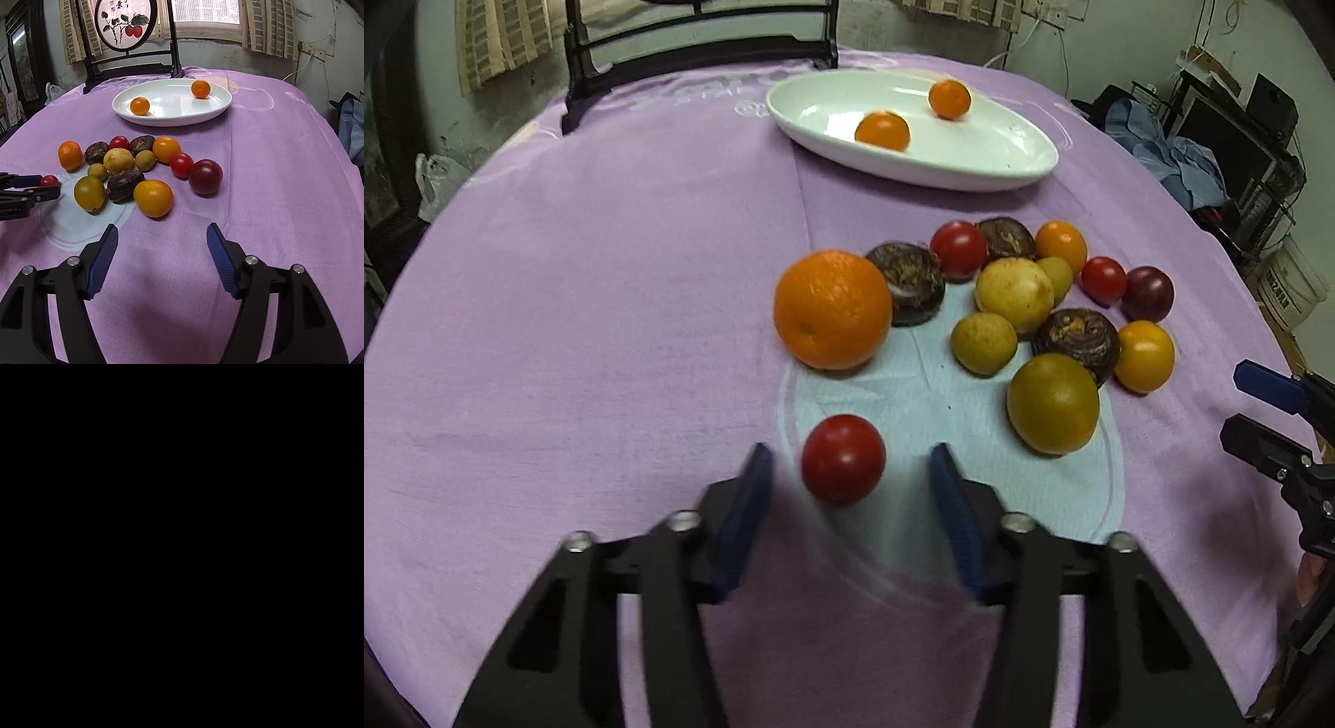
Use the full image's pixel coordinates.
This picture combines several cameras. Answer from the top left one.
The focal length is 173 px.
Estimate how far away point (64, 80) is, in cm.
125.0
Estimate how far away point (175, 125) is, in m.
0.269
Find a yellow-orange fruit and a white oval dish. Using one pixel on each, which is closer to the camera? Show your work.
Yellow-orange fruit: at (153, 198), depth ≈ 16.2 cm
White oval dish: at (171, 122), depth ≈ 25.7 cm
Compare the depths: 16.2 < 25.7
Answer: yellow-orange fruit
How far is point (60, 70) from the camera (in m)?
1.177
